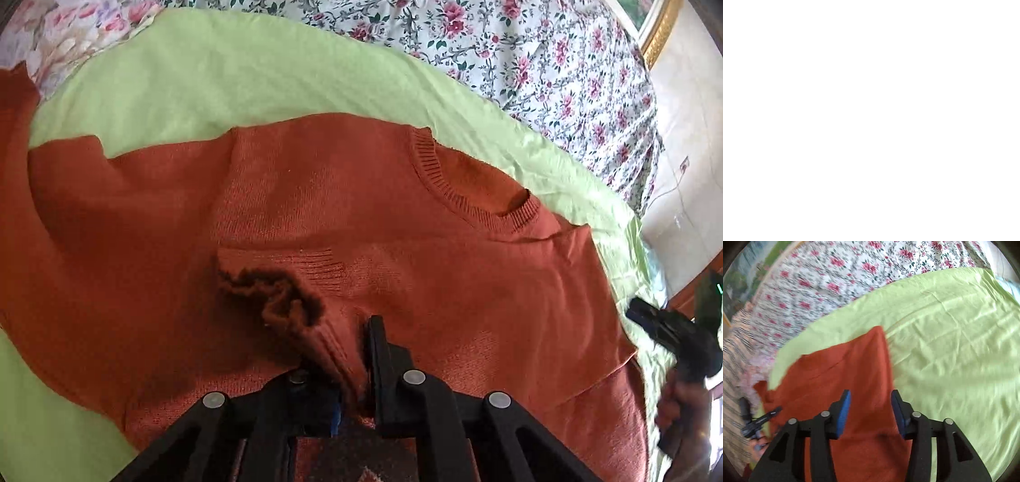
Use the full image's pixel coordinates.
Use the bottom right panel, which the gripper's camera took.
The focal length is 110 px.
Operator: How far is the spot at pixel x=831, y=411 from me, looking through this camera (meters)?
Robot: 0.082 m.
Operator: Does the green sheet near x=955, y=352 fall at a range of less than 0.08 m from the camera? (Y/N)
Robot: N.
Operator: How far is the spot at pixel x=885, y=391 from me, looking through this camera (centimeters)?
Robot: 15.8 cm.
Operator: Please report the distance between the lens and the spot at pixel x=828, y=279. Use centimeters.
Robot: 30.3 cm.
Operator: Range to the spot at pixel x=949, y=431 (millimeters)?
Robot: 54 mm.
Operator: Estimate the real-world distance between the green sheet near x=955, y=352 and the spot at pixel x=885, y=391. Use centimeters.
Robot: 12.5 cm.
